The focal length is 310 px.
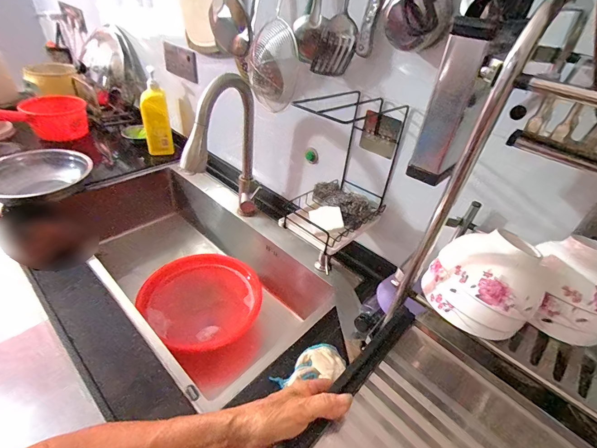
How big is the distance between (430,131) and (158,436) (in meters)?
0.407

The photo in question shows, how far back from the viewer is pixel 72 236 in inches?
38.72

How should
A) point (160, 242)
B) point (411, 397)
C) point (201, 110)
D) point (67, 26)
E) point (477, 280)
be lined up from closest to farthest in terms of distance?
point (477, 280) → point (201, 110) → point (411, 397) → point (160, 242) → point (67, 26)

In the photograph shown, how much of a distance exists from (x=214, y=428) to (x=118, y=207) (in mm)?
932

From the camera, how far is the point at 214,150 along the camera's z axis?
46.49 inches

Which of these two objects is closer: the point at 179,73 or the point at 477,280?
the point at 477,280

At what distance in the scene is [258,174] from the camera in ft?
2.858

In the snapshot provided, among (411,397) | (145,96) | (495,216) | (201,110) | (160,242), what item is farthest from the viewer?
(160,242)

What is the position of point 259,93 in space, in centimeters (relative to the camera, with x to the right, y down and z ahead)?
(-8.9, -29.6, 71.9)

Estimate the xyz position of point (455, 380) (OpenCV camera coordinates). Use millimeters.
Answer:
(321, 322, 640)

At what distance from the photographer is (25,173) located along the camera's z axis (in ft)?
2.995

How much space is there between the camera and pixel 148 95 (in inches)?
40.48

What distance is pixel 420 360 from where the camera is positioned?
2.219 ft

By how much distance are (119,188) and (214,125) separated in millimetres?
377

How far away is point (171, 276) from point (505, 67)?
0.872 meters

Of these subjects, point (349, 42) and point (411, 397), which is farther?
point (411, 397)

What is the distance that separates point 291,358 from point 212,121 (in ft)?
2.730

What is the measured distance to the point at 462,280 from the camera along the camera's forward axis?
37.0 cm

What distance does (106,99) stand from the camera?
4.118 ft

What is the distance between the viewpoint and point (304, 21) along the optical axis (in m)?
0.573

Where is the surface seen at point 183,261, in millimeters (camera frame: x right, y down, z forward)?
(-333, 109, 905)

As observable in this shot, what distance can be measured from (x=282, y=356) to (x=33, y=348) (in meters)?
1.368

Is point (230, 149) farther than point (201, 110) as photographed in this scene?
Yes
